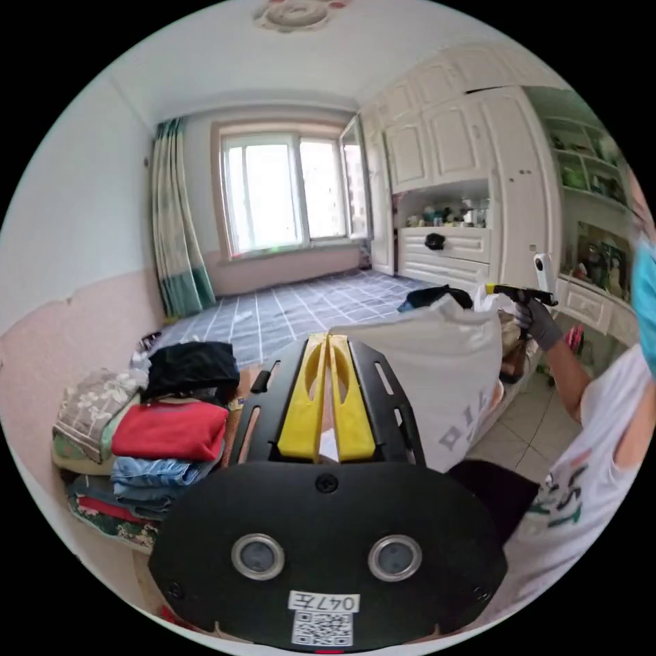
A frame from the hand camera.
- please estimate depth for the surface at (456, 197)
Reply in plain English.
- The surface at (456, 197) sits 3.04 metres from the camera.
- From where this photo was taken, how far away is the surface at (354, 291)? Reply in plain English.
- Measured from the camera, the surface at (354, 291) is 4.09 metres away.
- how far between the surface at (376, 182) and the surface at (456, 197)
Reply in plain English.
- Going straight from the surface at (376, 182) to the surface at (456, 197) covers 1.90 metres.
